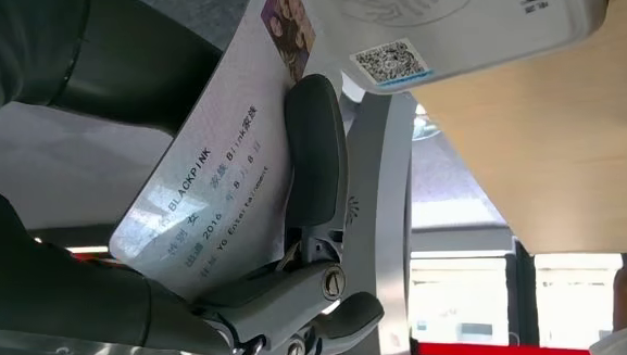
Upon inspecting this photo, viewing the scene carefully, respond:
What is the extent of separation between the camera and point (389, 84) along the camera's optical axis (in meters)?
0.178

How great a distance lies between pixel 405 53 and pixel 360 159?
3.846 feet

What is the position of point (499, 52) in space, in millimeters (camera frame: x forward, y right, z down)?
(156, 61, -41)

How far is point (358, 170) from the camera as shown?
1.311m

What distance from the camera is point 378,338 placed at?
1129 mm

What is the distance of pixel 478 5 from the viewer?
0.138m

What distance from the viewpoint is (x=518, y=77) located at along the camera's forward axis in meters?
0.229

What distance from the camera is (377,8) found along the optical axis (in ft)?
0.468

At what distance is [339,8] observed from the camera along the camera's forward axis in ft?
0.472

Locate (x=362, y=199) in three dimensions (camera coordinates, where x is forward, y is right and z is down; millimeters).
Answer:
(1265, 130, 59)

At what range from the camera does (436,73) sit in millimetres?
169
